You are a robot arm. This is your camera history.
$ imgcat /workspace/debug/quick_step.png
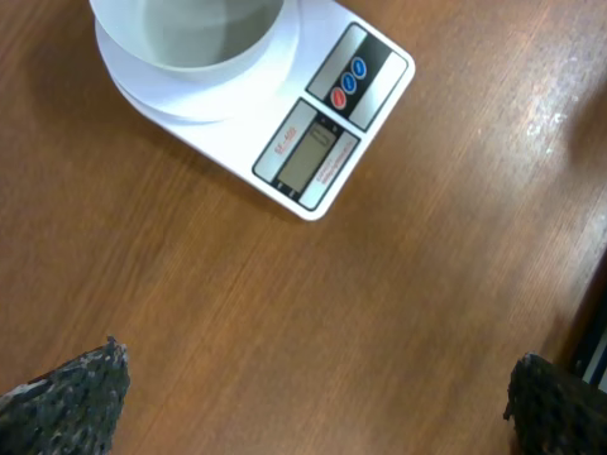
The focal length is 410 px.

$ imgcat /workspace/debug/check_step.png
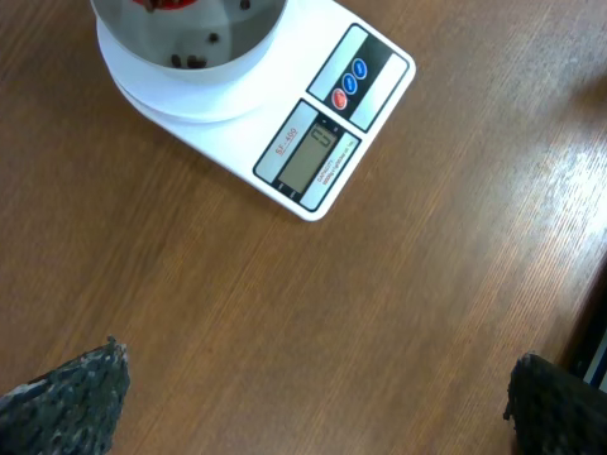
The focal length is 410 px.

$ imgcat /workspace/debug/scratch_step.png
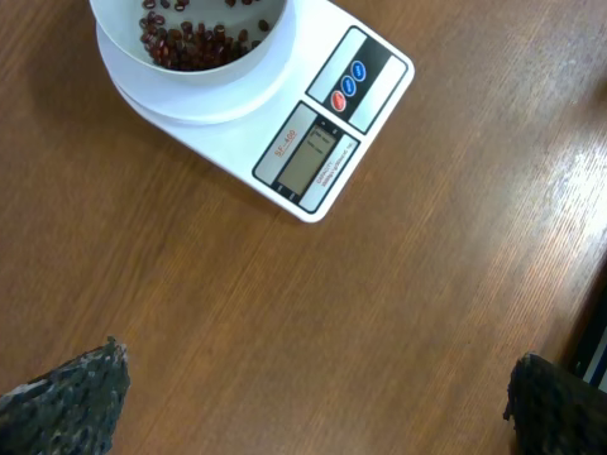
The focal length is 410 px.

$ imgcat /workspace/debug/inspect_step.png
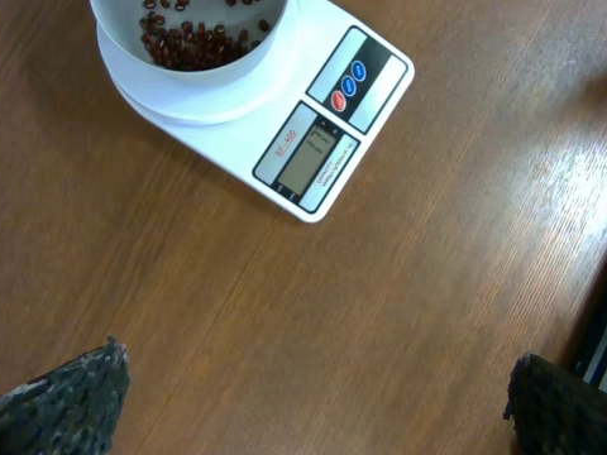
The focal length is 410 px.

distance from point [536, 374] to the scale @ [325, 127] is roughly 250 mm
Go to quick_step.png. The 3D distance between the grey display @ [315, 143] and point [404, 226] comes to 95 mm.
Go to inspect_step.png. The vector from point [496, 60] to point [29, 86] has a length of 379 mm.
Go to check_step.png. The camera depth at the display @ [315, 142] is 307 mm.
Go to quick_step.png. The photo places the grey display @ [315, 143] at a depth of 307 mm.
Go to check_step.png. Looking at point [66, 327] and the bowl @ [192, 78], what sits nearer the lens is the bowl @ [192, 78].
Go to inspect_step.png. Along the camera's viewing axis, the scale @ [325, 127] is 310 mm out.
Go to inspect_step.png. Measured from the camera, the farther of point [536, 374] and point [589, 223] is point [589, 223].
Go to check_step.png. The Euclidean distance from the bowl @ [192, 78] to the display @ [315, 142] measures 97 mm.
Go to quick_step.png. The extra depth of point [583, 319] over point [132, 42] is 46 mm.
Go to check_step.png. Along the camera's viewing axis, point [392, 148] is 326 mm out.
